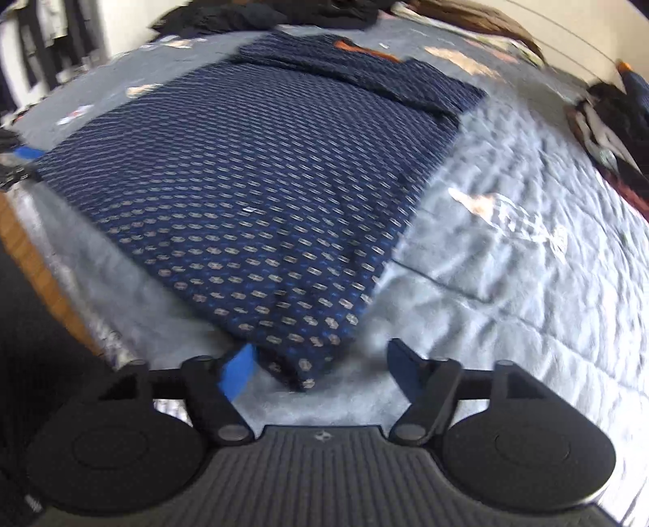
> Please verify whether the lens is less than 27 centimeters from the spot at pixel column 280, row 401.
Yes.
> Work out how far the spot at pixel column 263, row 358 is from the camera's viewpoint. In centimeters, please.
15.5 centimeters.
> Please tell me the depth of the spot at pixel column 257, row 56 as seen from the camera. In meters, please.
0.426 meters.
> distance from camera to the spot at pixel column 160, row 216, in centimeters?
20.5 centimeters.
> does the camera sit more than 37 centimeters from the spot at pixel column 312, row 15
Yes.
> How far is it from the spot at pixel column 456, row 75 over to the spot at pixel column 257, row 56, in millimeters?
412 millimeters.
